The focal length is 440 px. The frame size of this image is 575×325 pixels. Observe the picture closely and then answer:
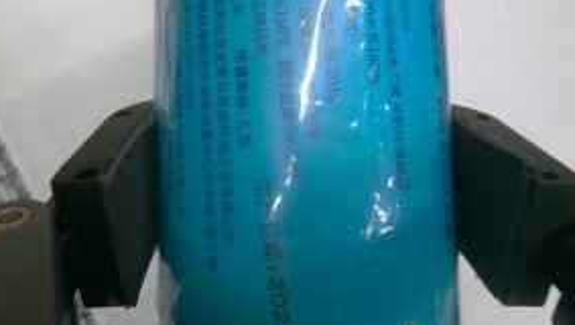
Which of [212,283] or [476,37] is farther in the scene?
[476,37]

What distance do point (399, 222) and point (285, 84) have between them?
0.030 meters

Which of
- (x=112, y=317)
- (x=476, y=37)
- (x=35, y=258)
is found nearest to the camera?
(x=35, y=258)

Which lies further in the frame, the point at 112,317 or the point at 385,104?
the point at 112,317

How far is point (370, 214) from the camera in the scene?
74mm

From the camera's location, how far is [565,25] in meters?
0.308

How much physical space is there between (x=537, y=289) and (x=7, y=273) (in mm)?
91

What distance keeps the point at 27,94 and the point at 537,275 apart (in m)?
0.234

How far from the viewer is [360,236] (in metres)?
0.073

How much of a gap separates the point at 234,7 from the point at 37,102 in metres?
0.187

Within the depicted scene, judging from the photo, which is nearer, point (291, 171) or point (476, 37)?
point (291, 171)

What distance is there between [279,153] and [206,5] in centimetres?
3.1

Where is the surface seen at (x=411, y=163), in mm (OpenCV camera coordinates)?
(22, 0, 78)

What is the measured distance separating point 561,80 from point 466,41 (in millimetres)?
72

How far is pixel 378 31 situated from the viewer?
78mm

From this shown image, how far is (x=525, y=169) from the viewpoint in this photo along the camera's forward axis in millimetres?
79

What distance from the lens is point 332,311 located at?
7.1 centimetres

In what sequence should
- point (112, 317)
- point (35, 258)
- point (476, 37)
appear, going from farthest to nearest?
point (476, 37)
point (112, 317)
point (35, 258)

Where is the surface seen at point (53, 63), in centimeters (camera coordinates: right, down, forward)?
(-12.3, -5.2, 22.8)

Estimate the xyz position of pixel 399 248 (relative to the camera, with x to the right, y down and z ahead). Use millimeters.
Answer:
(19, 15, 75)

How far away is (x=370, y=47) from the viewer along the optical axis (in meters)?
0.078

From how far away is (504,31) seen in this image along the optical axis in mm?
295

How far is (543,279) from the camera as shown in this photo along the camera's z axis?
0.083m
